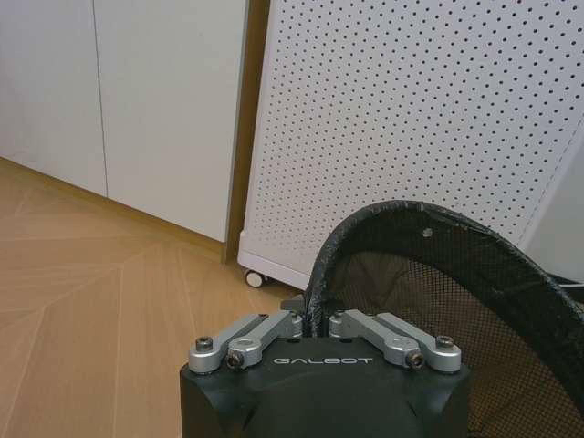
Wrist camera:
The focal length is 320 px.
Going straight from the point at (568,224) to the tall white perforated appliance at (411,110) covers 66.4 centimetres.
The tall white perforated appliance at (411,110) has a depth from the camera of 49.8 centimetres.
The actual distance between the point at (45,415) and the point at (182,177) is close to 48.7 centimetres.
